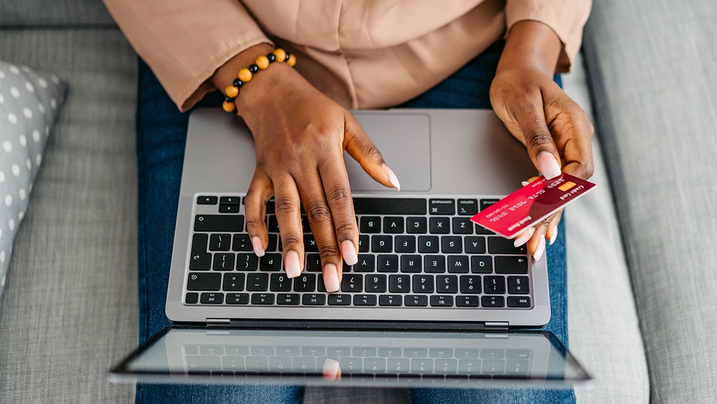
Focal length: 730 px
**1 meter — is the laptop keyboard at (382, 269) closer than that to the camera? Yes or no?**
Yes

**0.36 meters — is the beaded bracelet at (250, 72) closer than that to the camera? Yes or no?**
No

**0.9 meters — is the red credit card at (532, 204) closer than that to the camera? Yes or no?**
Yes

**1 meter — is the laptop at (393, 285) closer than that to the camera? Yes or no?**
Yes

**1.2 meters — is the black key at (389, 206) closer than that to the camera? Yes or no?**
Yes

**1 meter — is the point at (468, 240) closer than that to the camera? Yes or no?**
Yes

